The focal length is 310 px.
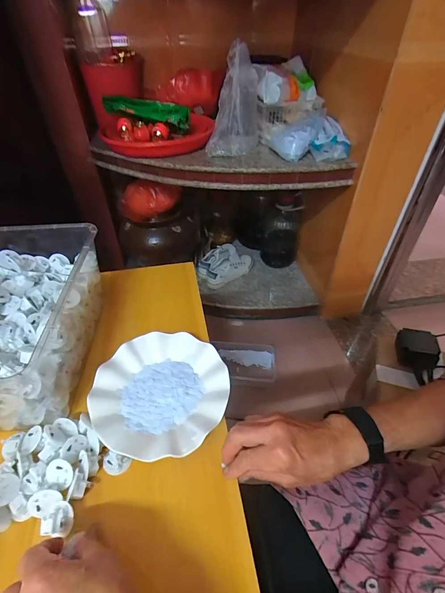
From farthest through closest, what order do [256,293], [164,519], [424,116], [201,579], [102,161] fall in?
[256,293]
[102,161]
[424,116]
[164,519]
[201,579]

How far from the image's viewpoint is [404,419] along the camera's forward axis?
34.7 cm

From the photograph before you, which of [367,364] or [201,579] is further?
[367,364]

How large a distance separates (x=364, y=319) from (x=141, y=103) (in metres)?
1.102

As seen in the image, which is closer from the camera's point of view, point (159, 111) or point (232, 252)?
point (159, 111)

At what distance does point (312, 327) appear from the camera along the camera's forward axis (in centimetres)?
120.1

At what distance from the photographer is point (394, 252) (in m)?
1.039

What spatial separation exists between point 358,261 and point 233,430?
35.15 inches

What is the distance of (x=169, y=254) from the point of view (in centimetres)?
121.9

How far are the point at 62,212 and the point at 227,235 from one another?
2.308ft

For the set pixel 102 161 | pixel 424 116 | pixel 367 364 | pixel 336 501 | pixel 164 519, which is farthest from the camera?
pixel 102 161

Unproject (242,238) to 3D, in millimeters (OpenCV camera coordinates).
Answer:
(93, -271, 1439)

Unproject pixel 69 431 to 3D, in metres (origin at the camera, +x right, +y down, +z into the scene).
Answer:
(-0.192, 0.169, 0.385)

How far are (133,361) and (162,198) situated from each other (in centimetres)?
74.5

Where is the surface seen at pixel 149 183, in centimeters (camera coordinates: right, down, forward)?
(-25.2, -38.9, 105.9)

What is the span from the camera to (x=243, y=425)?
345mm

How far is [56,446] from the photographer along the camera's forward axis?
362 mm

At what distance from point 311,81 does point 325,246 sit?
1.937ft

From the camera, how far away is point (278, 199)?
1.292 meters

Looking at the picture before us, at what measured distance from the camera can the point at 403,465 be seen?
413mm

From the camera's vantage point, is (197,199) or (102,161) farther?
(197,199)

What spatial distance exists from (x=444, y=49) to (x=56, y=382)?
939 mm

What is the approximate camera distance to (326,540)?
0.351m
